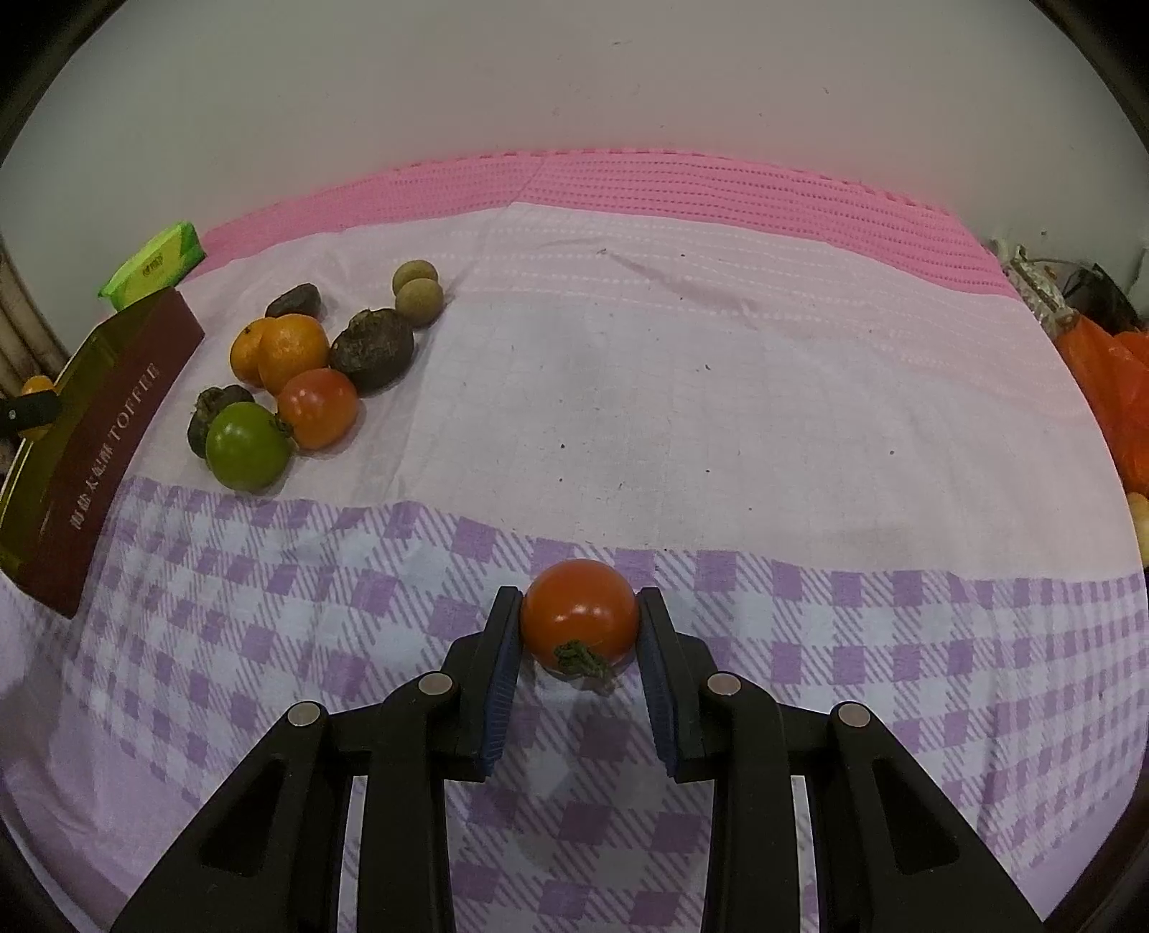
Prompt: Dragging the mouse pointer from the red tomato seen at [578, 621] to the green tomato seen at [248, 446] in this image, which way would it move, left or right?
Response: left

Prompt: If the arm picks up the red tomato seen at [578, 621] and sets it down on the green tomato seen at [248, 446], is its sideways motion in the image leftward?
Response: yes

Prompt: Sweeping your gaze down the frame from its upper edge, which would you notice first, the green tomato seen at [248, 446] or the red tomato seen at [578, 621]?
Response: the green tomato

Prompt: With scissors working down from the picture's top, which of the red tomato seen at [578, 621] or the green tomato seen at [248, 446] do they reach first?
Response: the green tomato

